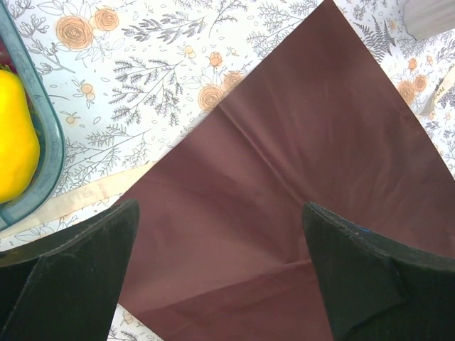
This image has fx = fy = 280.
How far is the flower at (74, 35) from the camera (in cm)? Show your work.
True size ≈ 3.8 cm
Opposite edges: (74, 16), (74, 49)
Size in pixels = 49 − 16 = 33 px
Depth = focal length × true size ÷ size in pixels = 280 × 3.8 ÷ 33 = 32.2 cm
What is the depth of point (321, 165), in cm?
44.6
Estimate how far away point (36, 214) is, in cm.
32.5
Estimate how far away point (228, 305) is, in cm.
39.1
